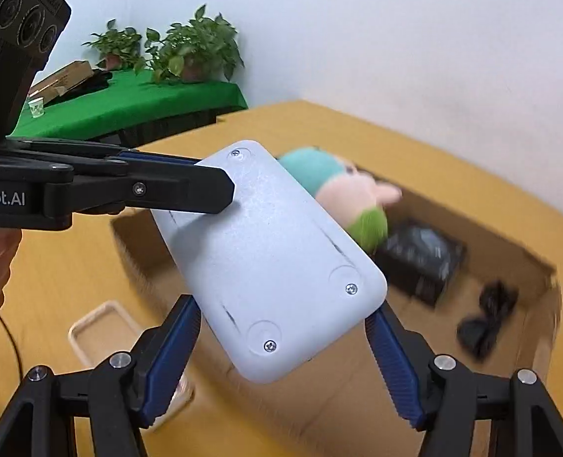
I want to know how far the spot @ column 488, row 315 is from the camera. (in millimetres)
315 millimetres.
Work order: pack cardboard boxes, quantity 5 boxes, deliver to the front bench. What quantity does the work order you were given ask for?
The work order asks for 5 boxes.
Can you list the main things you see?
I see a white object with screws, a cardboard box, a colourful plush toy, some black items, a pale rounded frame and potted plants.
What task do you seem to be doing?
I seem to be moving a white object into or out of an open cardboard box.
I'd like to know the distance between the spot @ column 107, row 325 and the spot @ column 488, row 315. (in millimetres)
462 millimetres.
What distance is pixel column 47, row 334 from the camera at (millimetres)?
258 millimetres.
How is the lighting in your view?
Bright and even
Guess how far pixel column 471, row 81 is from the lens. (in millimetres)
660 millimetres.
